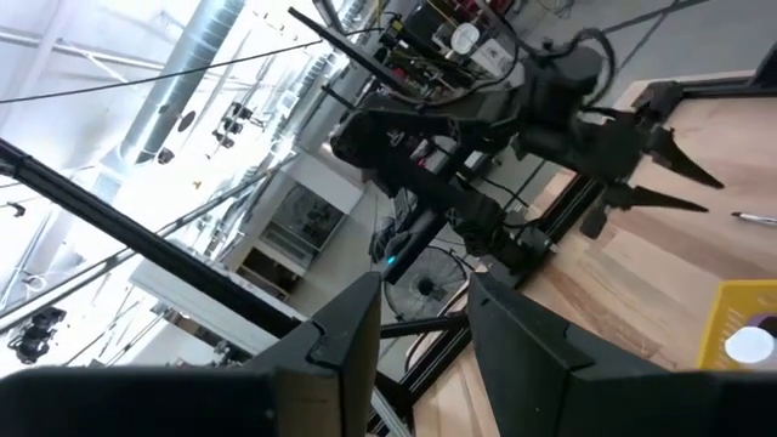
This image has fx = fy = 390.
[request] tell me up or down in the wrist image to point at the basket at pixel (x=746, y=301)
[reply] Down.
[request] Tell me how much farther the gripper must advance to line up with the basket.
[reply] 0.189 m.
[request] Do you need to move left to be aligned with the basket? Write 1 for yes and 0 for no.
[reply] 0
